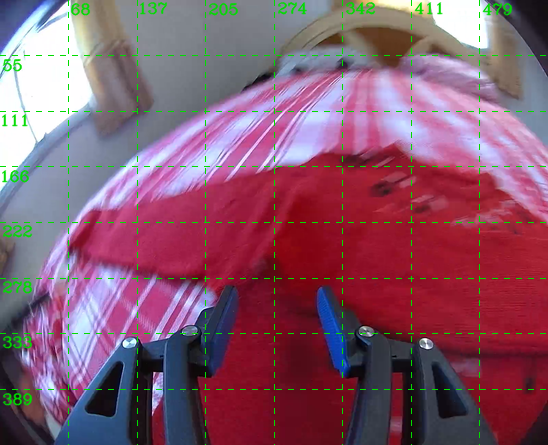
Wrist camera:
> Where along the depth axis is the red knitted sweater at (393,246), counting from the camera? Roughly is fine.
Seen from the camera, the red knitted sweater at (393,246) lies at a depth of 14cm.
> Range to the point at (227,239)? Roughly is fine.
The depth of the point at (227,239) is 19cm.
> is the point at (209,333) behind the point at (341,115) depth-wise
No
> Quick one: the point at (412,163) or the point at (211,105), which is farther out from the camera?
Of the point at (211,105) and the point at (412,163), the more remote from the camera is the point at (211,105).
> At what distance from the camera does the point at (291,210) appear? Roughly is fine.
Seen from the camera, the point at (291,210) lies at a depth of 19cm.
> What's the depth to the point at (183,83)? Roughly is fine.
Measured from the camera, the point at (183,83) is 117cm away.
